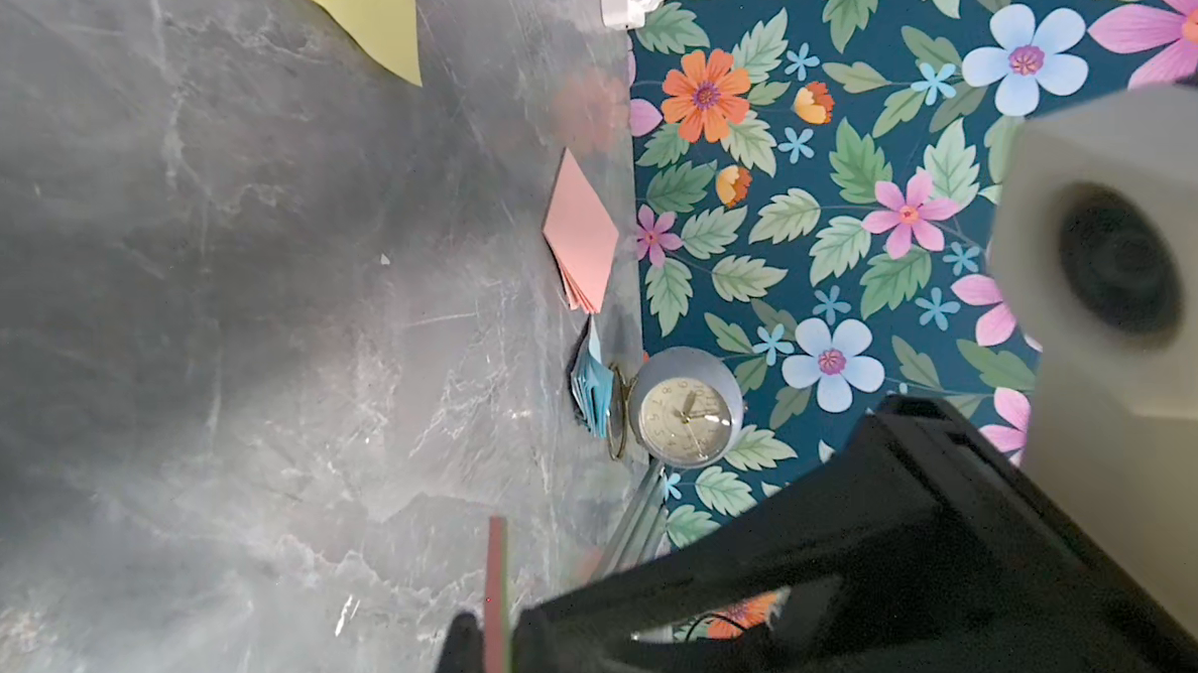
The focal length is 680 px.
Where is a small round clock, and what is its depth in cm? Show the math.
Pixel: (687, 401)
Endpoints: (636, 373), (733, 438)
Apparent size = sqrt((733 - 636)**2 + (438 - 373)**2) = 117 px
True size ~ 8.7 cm
Depth = focal length * true size / apparent size = 680 * 8.7 / 117 = 50.6 cm
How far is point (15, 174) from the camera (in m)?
0.132
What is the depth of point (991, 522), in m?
0.108
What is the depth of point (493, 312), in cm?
33.7
